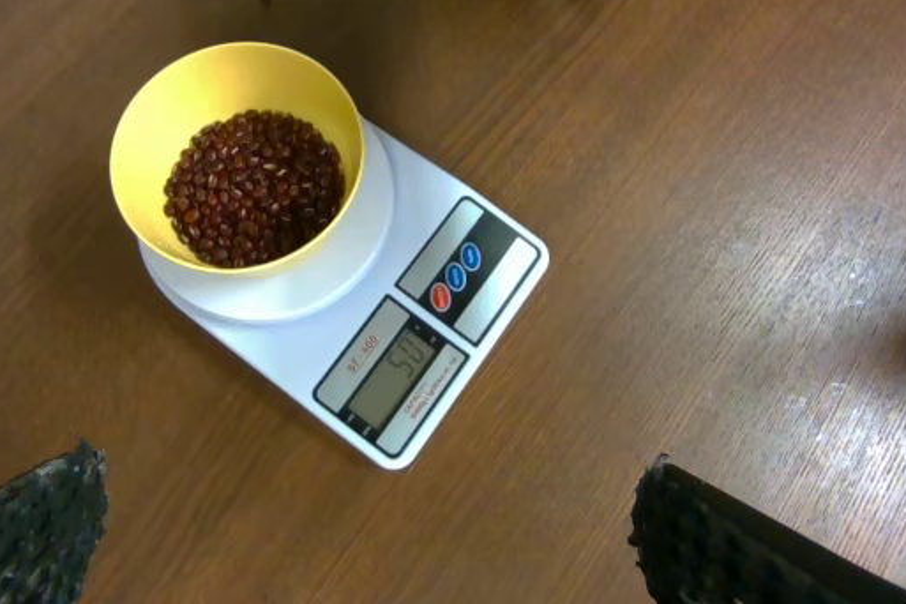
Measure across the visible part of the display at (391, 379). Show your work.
Physical span ≈ 5.3 cm
Edge pixels: (362, 419), (421, 338)
Span in pixels = √((421 − 362)² + (419 − 338)²) = 100 px
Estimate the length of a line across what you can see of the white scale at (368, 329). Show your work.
Physical span ≈ 15.2 cm
Edge pixels: (261, 372), (422, 157)
Span in pixels = √((422 − 261)² + (372 − 157)²) = 269 px
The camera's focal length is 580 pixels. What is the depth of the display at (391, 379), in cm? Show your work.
Depth = focal length × physical span / span in pixels = 580 × 5.3 / 100 = 30.7 cm
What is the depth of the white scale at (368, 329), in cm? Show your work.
Depth = focal length × physical span / span in pixels = 580 × 15.2 / 269 = 32.8 cm
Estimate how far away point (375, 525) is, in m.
0.30
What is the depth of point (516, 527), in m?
0.30
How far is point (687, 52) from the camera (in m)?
0.38
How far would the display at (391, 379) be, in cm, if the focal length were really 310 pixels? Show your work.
Depth = focal length × physical span / span in pixels = 310 × 5.3 / 100 = 16.4 cm
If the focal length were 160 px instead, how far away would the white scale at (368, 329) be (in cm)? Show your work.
Depth = focal length × physical span / span in pixels = 160 × 15.2 / 269 = 9.0 cm
